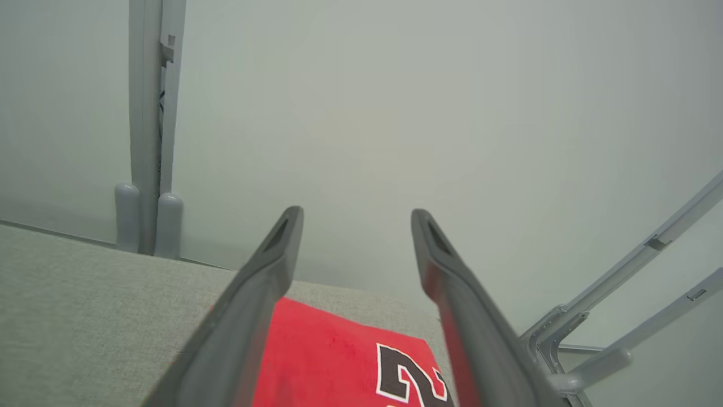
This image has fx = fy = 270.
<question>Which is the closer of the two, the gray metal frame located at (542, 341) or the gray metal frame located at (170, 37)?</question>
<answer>That would be the gray metal frame located at (170, 37).</answer>
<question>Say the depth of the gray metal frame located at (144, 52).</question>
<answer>35.6 centimetres from the camera.</answer>
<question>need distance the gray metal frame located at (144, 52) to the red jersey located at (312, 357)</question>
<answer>Around 43.2 centimetres, point to point.</answer>
